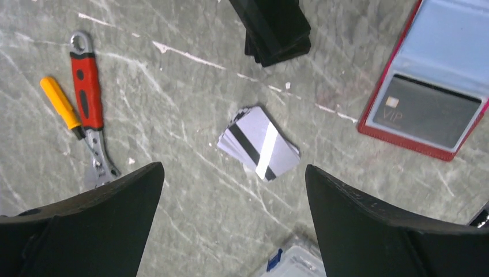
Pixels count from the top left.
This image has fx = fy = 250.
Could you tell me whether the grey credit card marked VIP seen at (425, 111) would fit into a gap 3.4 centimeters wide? no
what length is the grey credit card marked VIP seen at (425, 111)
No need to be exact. 9 centimeters
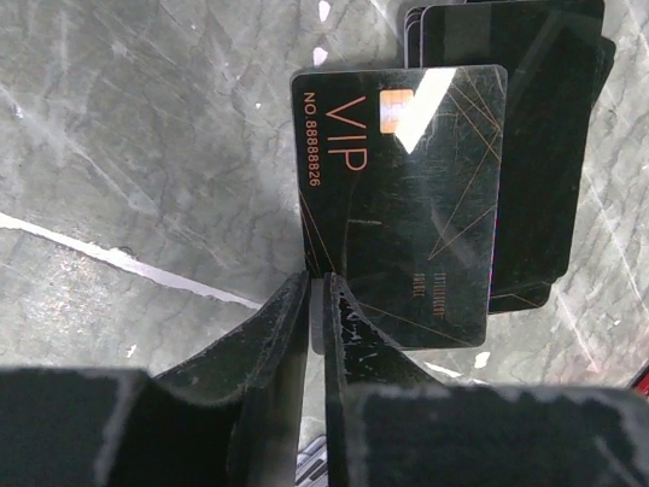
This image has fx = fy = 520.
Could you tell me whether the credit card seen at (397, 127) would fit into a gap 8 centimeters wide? yes
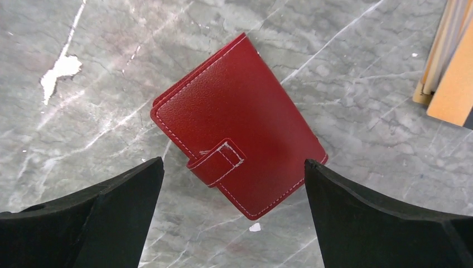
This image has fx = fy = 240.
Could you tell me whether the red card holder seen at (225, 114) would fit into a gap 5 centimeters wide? no
